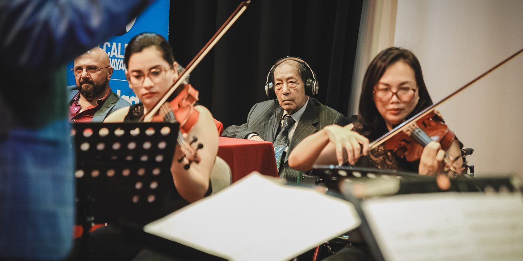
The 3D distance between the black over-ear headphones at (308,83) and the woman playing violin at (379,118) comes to 0.81 m.
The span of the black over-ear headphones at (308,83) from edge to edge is 0.19 m.
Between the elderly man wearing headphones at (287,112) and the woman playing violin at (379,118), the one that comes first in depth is the woman playing violin.
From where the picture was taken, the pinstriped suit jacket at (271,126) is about 2.83 m away.
